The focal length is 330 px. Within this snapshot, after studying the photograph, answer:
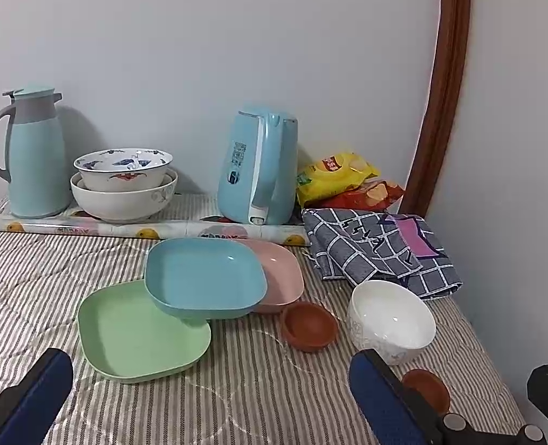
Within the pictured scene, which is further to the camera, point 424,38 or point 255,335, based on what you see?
point 424,38

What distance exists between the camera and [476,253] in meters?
0.624

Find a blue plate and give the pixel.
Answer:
(204, 280)

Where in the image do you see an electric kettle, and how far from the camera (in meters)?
(261, 168), 0.497 meters

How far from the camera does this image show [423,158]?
0.759 metres

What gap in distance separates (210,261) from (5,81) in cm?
58.4

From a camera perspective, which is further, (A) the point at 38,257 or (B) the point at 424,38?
(B) the point at 424,38

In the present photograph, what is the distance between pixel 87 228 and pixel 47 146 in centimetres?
17.3

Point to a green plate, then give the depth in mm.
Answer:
(139, 341), 331 mm

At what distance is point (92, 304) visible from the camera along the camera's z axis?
340mm

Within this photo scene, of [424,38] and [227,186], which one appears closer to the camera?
[227,186]

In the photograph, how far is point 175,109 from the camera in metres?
0.615

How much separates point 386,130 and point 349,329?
0.531 meters

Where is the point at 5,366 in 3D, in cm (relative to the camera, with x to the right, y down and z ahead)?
(-28.7, 15.4, 24.6)

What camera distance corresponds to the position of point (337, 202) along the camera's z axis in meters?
0.650

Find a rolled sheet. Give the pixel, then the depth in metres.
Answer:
(137, 230), 0.499 metres

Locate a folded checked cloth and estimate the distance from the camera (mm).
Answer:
(379, 252), 543 mm

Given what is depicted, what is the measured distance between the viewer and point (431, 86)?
706mm

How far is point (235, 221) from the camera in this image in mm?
602

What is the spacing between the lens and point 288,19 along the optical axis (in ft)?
1.913

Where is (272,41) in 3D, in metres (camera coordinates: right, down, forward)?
(0.012, -0.364, 0.599)

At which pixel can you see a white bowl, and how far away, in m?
[391, 320], 0.419 m

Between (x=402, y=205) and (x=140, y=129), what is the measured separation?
66.4 cm
